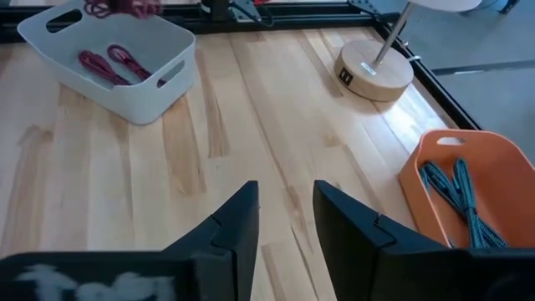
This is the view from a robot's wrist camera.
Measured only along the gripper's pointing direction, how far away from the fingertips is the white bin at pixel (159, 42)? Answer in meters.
0.358 m along the approach axis.
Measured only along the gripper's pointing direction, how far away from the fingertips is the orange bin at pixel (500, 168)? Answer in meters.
0.242 m along the approach axis.
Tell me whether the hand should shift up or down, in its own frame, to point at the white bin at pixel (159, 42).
For pointing at the white bin at pixel (159, 42), the required vertical shift in the gripper's frame is up.
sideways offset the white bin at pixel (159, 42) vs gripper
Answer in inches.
My estimate is 7.0 in to the left.
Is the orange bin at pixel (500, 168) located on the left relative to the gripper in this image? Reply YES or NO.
NO.
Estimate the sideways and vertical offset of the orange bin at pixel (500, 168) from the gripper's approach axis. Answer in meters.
Go 0.311 m to the right and 0.100 m down.
